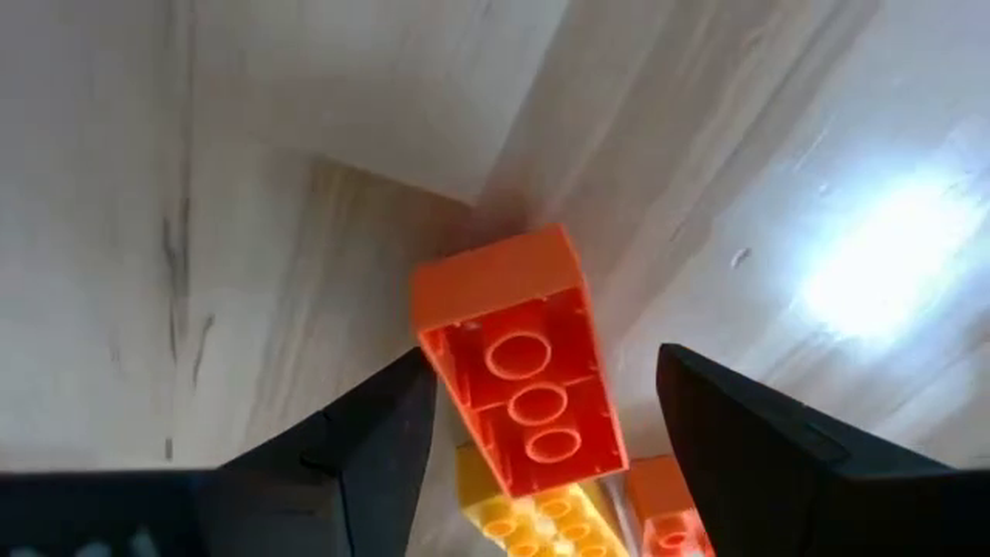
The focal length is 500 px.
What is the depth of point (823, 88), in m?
0.10
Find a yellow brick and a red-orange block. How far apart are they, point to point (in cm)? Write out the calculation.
Yellow brick: pixel (534, 519), depth ≈ 14.3 cm
Red-orange block: pixel (518, 379), depth ≈ 9.8 cm
Gap in the image plane ≈ 4.9 cm
Depth gap = 14.3 − 9.8 = 4.5 cm
Distance = √(gap in the image plane² + depth gap²) = √(4.9² + 4.5²) = 6.7 cm
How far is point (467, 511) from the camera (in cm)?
13.8
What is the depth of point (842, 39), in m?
0.09
